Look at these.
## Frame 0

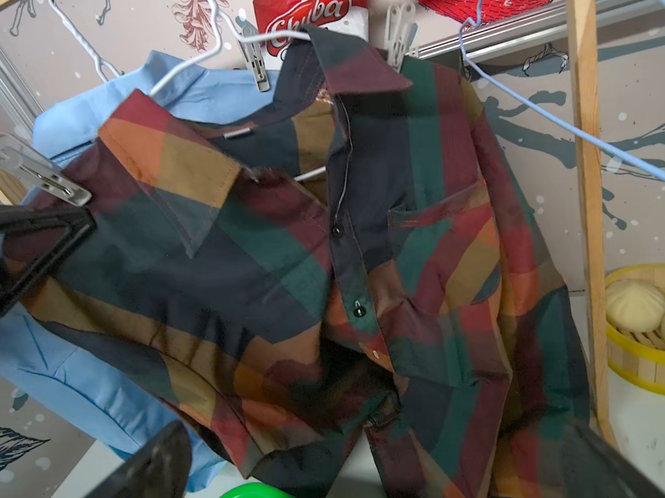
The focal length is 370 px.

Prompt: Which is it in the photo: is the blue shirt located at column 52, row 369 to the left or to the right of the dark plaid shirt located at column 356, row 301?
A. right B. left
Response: B

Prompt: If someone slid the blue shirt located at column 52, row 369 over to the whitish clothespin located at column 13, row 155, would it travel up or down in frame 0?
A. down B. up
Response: B

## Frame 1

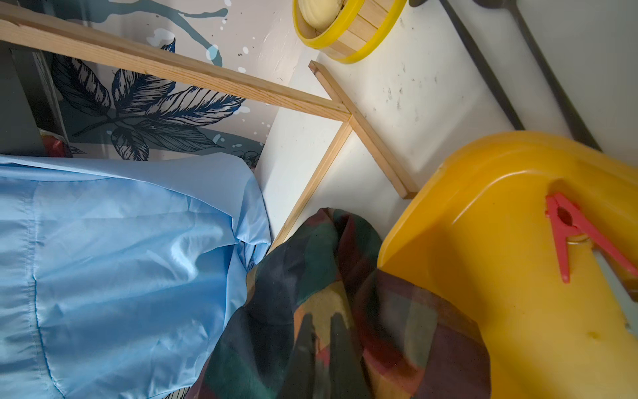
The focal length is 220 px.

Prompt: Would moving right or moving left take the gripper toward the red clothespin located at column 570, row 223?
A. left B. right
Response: B

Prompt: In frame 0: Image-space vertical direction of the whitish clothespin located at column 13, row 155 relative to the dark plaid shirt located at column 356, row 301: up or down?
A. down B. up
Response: B

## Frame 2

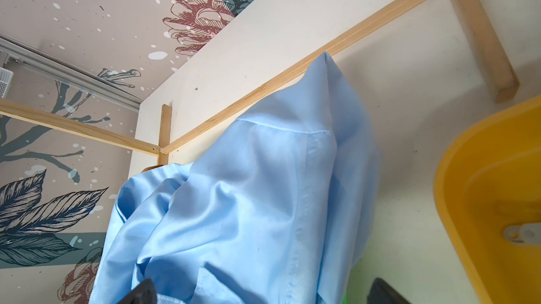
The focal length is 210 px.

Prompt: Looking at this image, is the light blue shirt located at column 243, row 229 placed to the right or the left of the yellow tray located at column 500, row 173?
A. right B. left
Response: B

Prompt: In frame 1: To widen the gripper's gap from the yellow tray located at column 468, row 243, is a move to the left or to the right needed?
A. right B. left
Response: B

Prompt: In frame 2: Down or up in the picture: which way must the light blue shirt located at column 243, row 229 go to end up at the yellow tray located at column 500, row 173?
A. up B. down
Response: A

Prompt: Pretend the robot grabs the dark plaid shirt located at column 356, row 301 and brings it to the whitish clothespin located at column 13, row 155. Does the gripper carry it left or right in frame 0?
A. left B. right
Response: A

